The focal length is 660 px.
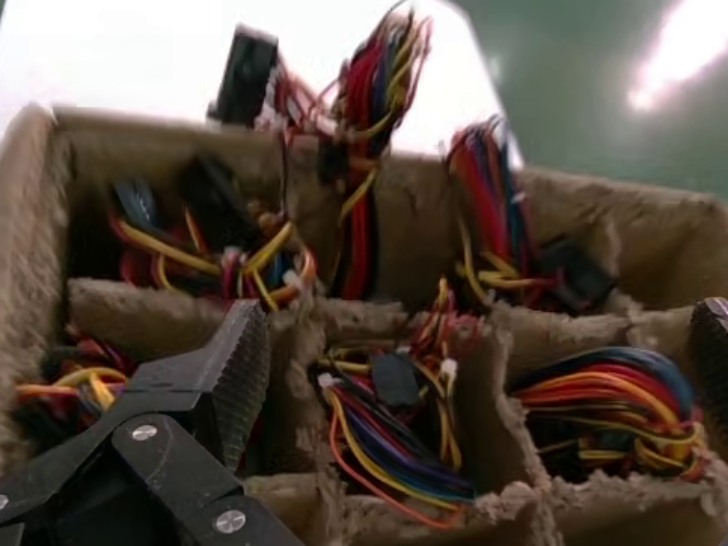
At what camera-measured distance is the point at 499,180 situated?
337 mm

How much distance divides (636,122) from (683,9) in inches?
41.96

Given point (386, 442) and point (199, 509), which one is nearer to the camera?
point (199, 509)

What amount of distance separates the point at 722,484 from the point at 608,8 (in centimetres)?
272.5

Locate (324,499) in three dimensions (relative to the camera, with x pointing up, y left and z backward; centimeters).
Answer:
(-8.0, 1.3, -23.4)

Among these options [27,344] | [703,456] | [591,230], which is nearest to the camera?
[27,344]

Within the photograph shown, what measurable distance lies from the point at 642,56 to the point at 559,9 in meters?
0.374

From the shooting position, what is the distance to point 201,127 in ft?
0.998

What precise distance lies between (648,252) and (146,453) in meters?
0.389

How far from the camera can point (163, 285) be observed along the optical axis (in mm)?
272

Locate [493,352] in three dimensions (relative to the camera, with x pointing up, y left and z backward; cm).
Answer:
(-3.7, -6.1, -30.3)

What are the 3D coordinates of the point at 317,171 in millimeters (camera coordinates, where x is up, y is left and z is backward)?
(48, 21, -314)

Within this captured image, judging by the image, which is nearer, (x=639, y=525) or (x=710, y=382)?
(x=710, y=382)

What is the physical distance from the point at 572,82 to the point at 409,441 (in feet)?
7.155

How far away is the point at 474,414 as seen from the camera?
30.1 centimetres

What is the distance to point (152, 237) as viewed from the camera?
0.916 ft

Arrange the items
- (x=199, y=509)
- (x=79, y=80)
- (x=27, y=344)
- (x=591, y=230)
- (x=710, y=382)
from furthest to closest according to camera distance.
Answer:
(x=79, y=80)
(x=591, y=230)
(x=27, y=344)
(x=710, y=382)
(x=199, y=509)

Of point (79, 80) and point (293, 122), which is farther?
point (79, 80)

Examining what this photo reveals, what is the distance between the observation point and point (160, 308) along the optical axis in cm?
26.0

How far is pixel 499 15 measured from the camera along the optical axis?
89.58 inches

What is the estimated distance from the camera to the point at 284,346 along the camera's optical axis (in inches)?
10.87

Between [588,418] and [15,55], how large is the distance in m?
0.591

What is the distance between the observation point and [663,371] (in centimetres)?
27.6
